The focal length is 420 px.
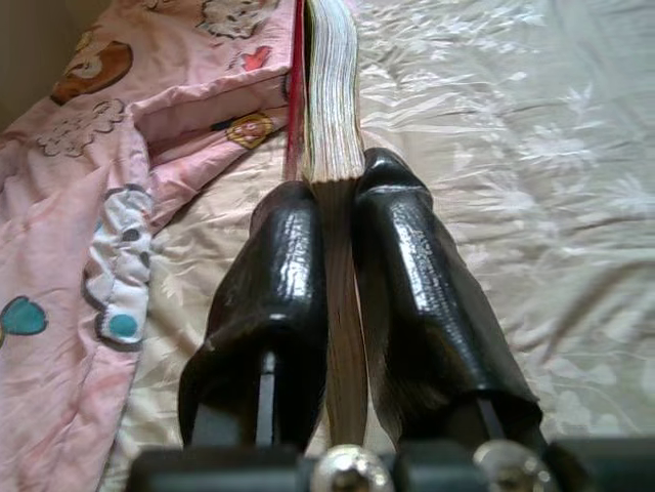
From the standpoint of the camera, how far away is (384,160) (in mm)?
81

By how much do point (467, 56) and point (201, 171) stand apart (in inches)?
18.90

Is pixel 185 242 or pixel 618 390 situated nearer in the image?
pixel 618 390

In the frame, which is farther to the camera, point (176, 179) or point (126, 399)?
point (176, 179)

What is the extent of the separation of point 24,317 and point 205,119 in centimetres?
35.7

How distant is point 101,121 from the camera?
2.383 feet

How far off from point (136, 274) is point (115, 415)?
0.522ft

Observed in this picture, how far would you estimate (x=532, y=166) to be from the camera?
0.513 metres

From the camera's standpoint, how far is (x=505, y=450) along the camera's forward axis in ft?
0.188

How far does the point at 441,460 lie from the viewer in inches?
2.12

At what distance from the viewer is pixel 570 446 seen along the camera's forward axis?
0.184 feet

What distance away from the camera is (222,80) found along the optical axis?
24.09 inches

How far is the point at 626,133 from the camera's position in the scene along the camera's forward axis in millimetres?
515

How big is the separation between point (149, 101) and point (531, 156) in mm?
533

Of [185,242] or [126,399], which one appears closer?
[126,399]

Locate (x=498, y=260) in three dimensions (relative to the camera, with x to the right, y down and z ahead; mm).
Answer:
(192, 20, 438)

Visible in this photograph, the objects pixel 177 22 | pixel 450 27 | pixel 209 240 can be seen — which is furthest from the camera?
pixel 177 22

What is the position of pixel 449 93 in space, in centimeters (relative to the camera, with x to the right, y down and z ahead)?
(19.9, -23.2, 63.1)

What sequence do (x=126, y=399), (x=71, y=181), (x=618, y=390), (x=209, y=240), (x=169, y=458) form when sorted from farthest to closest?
(x=71, y=181)
(x=209, y=240)
(x=126, y=399)
(x=618, y=390)
(x=169, y=458)

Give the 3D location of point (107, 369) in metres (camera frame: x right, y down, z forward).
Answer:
(-0.220, 0.131, 0.416)

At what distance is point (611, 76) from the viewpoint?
1.914ft

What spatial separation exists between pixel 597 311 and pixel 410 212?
40.9cm

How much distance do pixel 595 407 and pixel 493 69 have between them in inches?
20.58
